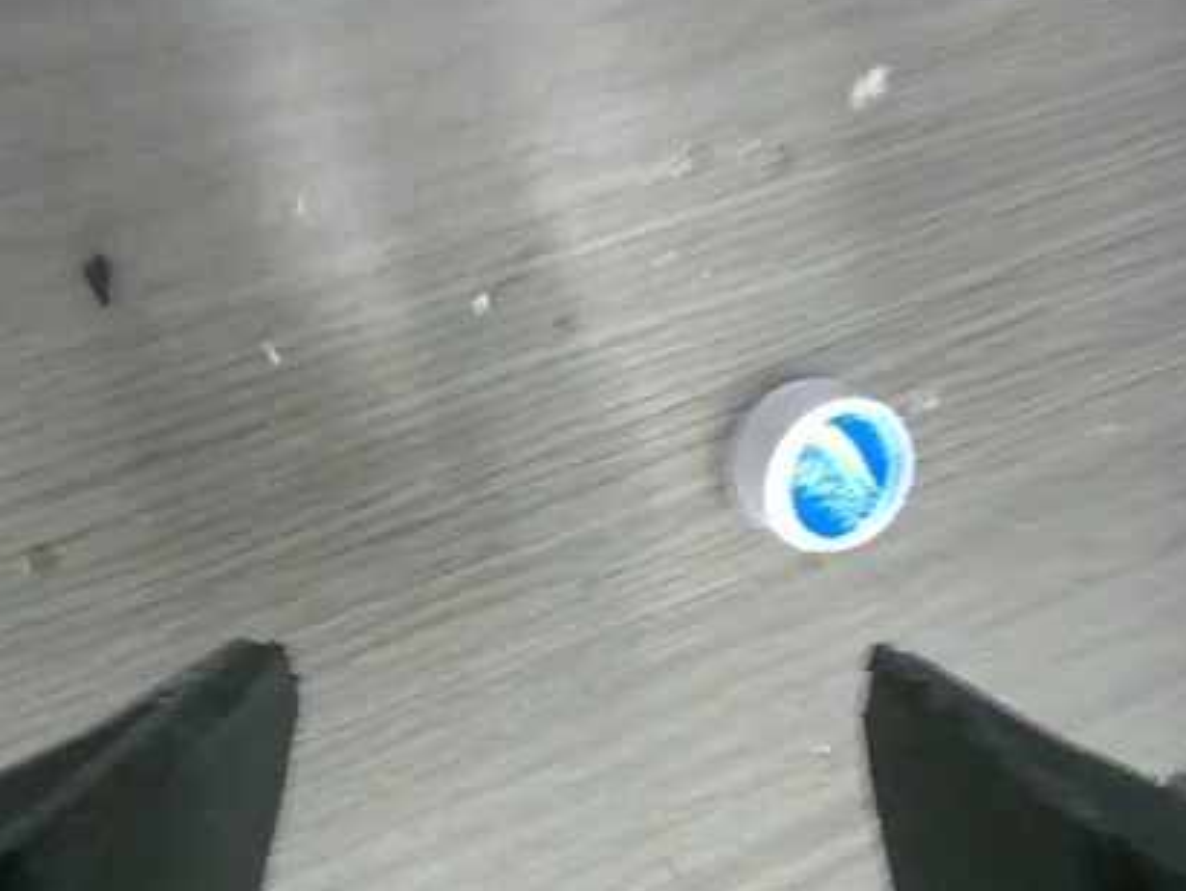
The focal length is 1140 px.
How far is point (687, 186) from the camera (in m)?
0.195
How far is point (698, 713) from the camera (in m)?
0.232
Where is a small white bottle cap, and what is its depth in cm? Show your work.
Pixel: (820, 461)
Opposite edges: (737, 428), (900, 504)
Size in the image = √((900 − 737)² + (504 − 428)²) = 180 px
True size ≈ 3.3 cm
Depth = focal length × true size / size in the image = 1140 × 3.3 / 180 = 20.9 cm
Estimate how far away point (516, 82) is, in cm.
17.9
